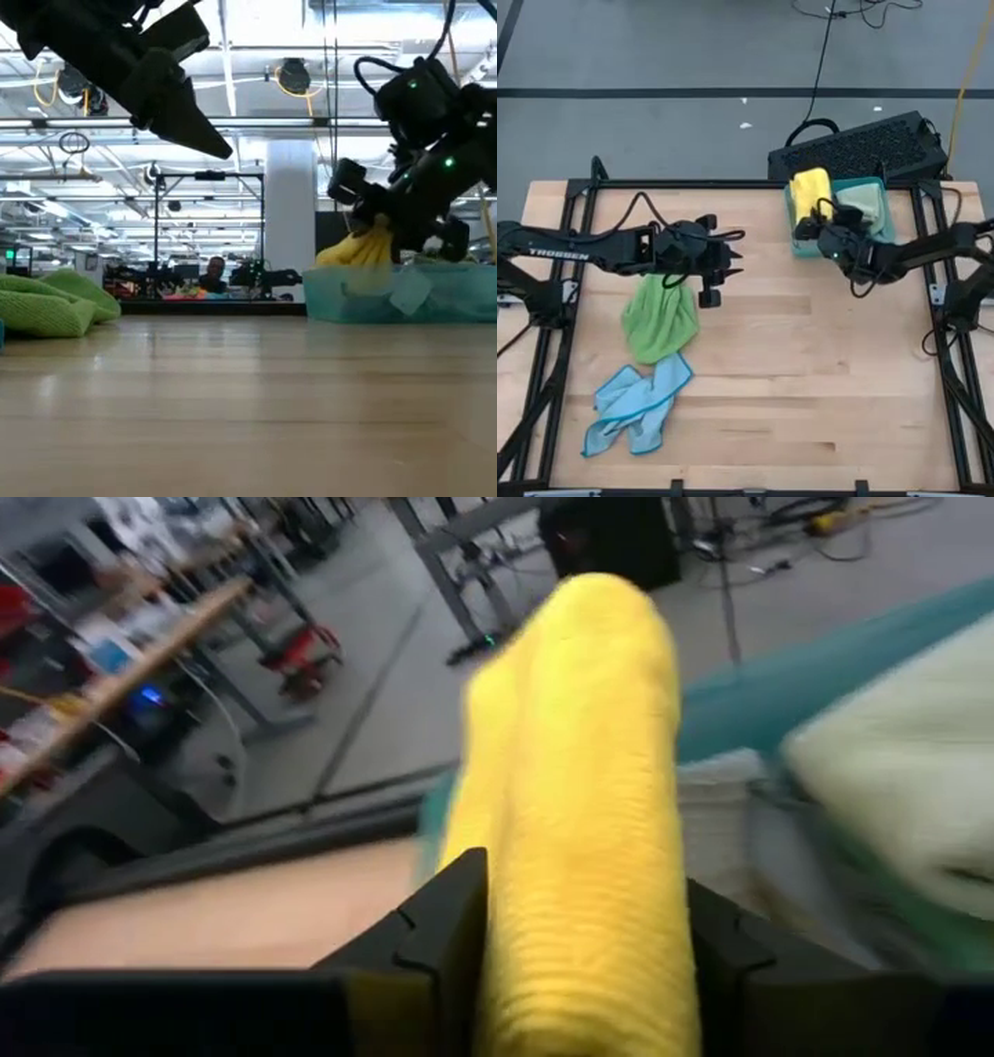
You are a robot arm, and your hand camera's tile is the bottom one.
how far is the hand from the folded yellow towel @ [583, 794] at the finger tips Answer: 0.031m
